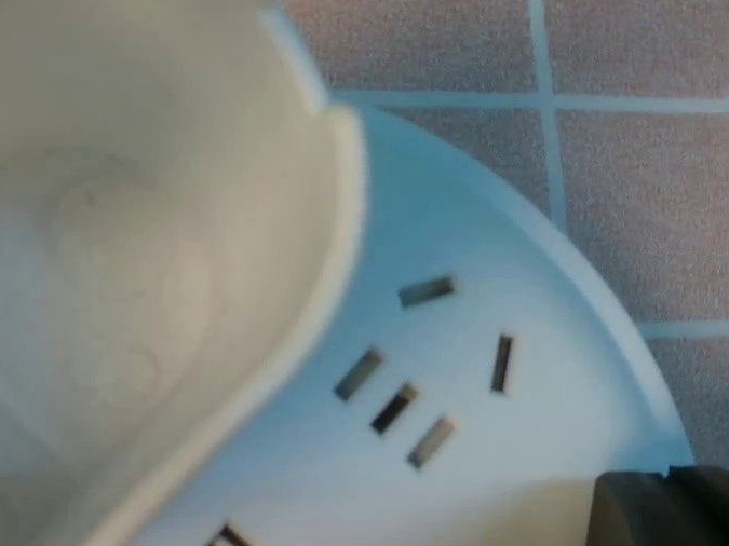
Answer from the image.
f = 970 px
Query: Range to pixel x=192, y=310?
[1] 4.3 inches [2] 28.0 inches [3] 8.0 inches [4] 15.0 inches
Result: [1]
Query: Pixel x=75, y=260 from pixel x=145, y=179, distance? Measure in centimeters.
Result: 1.2 centimeters.
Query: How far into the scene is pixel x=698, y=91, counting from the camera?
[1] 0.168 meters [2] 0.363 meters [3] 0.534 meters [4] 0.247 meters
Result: [1]
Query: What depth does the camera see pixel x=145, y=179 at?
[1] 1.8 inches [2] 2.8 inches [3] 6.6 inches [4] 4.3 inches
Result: [4]
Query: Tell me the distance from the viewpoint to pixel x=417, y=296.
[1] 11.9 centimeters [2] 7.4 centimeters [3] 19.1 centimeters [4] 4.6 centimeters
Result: [1]
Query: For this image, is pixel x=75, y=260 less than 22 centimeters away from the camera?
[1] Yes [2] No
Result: [1]
